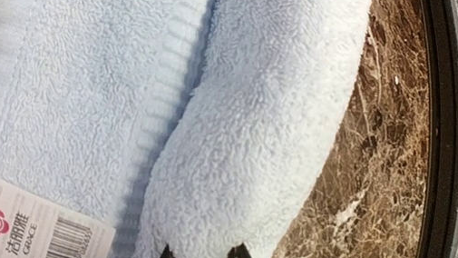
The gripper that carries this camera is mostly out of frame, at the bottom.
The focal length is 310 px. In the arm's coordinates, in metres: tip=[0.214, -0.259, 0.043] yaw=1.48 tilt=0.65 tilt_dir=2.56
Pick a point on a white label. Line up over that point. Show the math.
White label: pixel (38, 239)
Going straight down, the gripper lands at: (179, 229)
Gap right in the image ≈ -0.055 m
Gap up in the image ≈ 0.004 m
Image right, in the arm's axes = (cos(yaw), sin(yaw)) = (cos(1.48), sin(1.48)) = (0.091, 0.996)
Image up, in the arm's axes = (-sin(yaw), cos(yaw)) = (-0.996, 0.091)
Move = gap right × image right + gap up × image up = -0.055 × (0.091, 0.996) + 0.004 × (-0.996, 0.091) = (-0.009, -0.054) m
New position = tip + move = (0.214, -0.259) + (-0.009, -0.054) = (0.205, -0.313) m
Length of the move = √((-0.009)² + (-0.054)²) = 0.055 m
Lined up before the move (within 0.02 m)? 0.055 ≥ 0.02, so no
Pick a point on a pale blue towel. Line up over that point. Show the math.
Pale blue towel: pixel (97, 80)
Going straight down, the gripper lands at: (179, 229)
Gap right in the image ≈ -0.033 m
Gap up in the image ≈ 0.058 m
Image right, in the arm's axes = (cos(yaw), sin(yaw)) = (cos(1.48), sin(1.48)) = (0.091, 0.996)
Image up, in the arm's axes = (-sin(yaw), cos(yaw)) = (-0.996, 0.091)
Move = gap right × image right + gap up × image up = -0.033 × (0.091, 0.996) + 0.058 × (-0.996, 0.091) = (-0.061, -0.028) m
New position = tip + move = (0.214, -0.259) + (-0.061, -0.028) = (0.153, -0.287) m
Length of the move = √((-0.061)² + (-0.028)²) = 0.067 m
Lined up before the move (within 0.02 m)? 0.067 ≥ 0.02, so no
